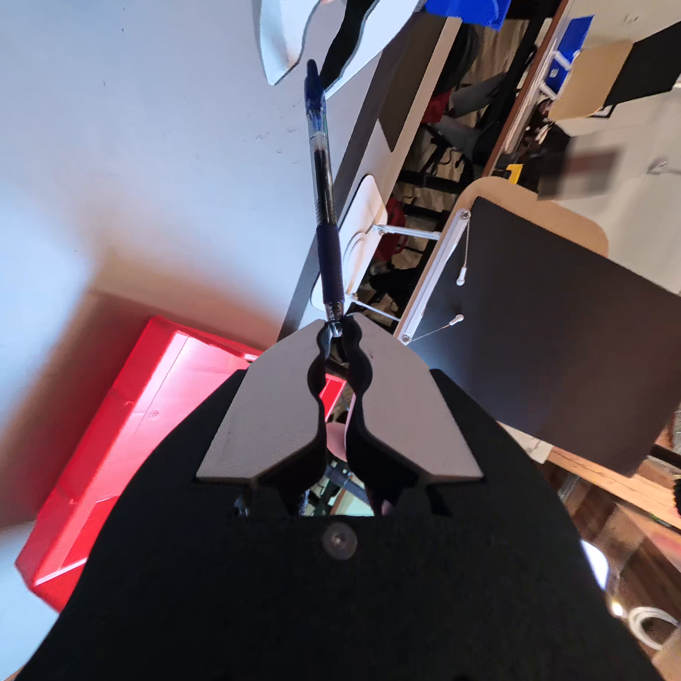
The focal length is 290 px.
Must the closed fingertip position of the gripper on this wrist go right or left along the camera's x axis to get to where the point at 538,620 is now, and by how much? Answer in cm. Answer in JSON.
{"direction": "right", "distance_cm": 2.9}

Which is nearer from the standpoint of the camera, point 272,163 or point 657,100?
point 272,163

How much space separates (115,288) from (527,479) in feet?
0.86

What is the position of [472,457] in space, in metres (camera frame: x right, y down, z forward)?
(0.031, 0.027, 0.067)

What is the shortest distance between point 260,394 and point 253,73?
274 mm

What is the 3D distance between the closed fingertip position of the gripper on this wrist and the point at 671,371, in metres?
0.60

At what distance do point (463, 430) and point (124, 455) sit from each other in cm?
32.6

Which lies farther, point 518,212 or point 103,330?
point 518,212

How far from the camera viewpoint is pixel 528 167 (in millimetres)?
1904

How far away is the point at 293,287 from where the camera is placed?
40.5cm

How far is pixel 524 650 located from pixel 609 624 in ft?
0.06

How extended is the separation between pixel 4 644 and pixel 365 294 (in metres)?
2.62

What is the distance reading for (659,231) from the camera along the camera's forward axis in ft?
11.23

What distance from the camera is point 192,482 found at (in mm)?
63

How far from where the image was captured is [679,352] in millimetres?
442

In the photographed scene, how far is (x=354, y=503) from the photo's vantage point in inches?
192.12

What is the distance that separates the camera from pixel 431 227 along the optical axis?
2.32m

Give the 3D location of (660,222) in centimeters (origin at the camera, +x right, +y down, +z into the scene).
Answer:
(383.4, -141.1, 341.9)

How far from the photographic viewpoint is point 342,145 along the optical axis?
36.2 cm

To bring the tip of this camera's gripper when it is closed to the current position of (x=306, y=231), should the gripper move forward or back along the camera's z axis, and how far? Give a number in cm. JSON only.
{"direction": "forward", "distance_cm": 23.0}

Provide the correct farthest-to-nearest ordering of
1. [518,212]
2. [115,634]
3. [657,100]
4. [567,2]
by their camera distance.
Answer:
[657,100] > [567,2] > [518,212] > [115,634]

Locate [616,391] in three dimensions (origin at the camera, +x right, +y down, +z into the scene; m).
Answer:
(0.433, 0.080, 0.449)

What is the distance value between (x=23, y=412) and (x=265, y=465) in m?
0.23

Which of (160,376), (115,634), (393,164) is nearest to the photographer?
(115,634)

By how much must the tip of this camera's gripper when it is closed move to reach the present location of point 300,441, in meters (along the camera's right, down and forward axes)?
(-0.009, 0.034, -0.073)

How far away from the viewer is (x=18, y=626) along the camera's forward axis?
0.26 metres

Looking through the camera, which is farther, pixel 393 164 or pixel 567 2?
pixel 567 2
